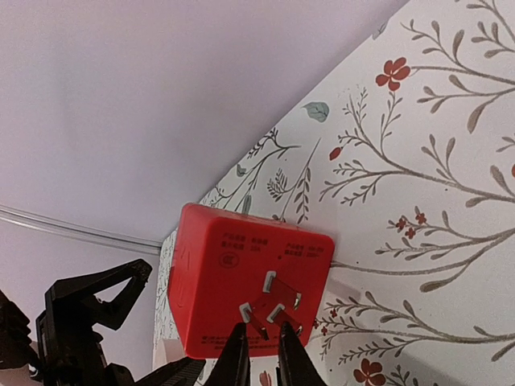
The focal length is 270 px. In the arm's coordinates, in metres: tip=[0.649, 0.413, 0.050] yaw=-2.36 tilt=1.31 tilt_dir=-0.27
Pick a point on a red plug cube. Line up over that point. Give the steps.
Red plug cube: pixel (256, 271)
Spot straight below the gripper: (331, 330)
Error right in the picture ≈ 0.001 m
Error up in the picture ≈ 0.025 m
Picture right, in the arm's axes = (cos(yaw), sin(yaw)) = (cos(-2.36), sin(-2.36)) = (-0.710, -0.704)
Picture up, in the arm's axes = (-sin(yaw), cos(yaw)) = (0.704, -0.710)
Move = error right × picture right + error up × picture up = 0.001 × (-0.710, -0.704) + 0.025 × (0.704, -0.710) = (0.017, -0.018) m
Goal = tip + move = (0.649, 0.413) + (0.017, -0.018) = (0.666, 0.395) m
Length of the move = √(0.017² + (-0.018)²) = 0.025 m
Lined up before moving (within 0.02 m)? 0.025 ≥ 0.02, so no
